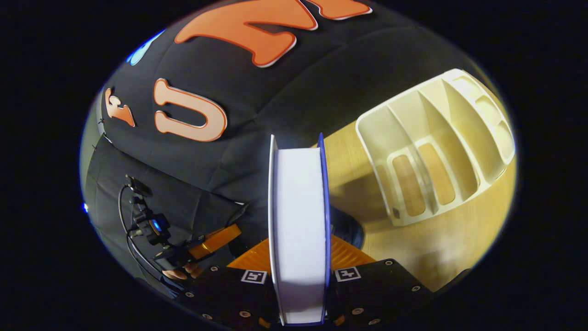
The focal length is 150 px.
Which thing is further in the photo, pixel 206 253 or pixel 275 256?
pixel 206 253

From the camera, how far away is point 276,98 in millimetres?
359

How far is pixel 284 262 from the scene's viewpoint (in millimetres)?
80

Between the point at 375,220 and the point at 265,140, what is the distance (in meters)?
0.494

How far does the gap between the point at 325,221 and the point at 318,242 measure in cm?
1.7

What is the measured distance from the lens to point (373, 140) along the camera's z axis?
0.301 meters

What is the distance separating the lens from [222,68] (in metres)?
0.234

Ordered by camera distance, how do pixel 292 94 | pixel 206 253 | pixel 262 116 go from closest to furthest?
1. pixel 206 253
2. pixel 292 94
3. pixel 262 116

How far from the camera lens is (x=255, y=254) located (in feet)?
0.304

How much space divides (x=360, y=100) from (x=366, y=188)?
30.9cm

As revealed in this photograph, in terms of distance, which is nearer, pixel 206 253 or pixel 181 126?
pixel 206 253

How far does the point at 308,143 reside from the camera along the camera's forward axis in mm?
617

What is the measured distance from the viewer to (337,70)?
276mm

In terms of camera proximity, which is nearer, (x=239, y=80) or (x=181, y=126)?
(x=239, y=80)

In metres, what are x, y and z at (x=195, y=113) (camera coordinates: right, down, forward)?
(-0.309, -0.195, 0.346)

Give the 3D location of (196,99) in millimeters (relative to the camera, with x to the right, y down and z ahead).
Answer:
(-270, -218, 293)

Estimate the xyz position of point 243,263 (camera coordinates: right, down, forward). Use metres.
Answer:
(-0.036, 0.076, 0.079)

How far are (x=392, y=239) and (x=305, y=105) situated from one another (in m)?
0.480

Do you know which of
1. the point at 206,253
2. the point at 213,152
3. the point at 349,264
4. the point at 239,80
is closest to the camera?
the point at 349,264

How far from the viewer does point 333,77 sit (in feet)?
0.978

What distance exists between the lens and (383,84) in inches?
12.17

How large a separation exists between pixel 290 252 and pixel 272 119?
435 millimetres

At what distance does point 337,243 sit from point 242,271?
7.9 centimetres
